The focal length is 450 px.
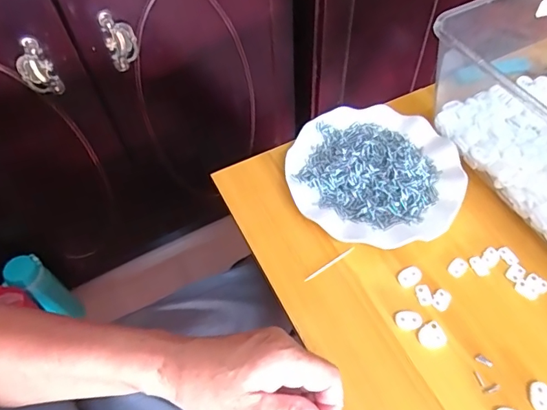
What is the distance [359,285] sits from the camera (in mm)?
427

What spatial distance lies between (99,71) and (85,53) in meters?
0.033

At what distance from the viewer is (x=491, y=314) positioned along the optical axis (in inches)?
15.99

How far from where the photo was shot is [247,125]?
2.684 feet

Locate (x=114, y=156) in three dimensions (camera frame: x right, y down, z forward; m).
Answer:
(-0.271, -0.083, 0.764)

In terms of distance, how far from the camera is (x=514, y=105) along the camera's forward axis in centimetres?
52.8

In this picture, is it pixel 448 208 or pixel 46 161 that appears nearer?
pixel 448 208

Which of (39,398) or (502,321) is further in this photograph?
(502,321)

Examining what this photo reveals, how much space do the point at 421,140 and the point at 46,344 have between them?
41.9 centimetres

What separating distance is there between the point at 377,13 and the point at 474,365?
2.035ft

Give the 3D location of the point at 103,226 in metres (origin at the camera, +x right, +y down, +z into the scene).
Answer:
(-0.330, 0.042, 0.867)

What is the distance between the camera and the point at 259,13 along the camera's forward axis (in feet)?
2.325

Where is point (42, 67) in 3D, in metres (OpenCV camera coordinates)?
(-0.302, -0.179, 0.584)

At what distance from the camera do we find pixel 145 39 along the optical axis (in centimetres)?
63.0

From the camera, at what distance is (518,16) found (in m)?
0.471

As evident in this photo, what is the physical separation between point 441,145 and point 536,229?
130mm

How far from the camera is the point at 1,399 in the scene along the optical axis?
0.342 metres

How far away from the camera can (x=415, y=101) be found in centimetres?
56.6

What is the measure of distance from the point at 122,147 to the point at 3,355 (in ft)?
1.598

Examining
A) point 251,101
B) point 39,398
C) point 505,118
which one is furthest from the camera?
point 251,101

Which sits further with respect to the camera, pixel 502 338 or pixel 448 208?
pixel 448 208

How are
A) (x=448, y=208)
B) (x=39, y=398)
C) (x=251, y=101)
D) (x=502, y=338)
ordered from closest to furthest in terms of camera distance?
(x=39, y=398) → (x=502, y=338) → (x=448, y=208) → (x=251, y=101)

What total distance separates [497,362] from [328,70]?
1.858ft
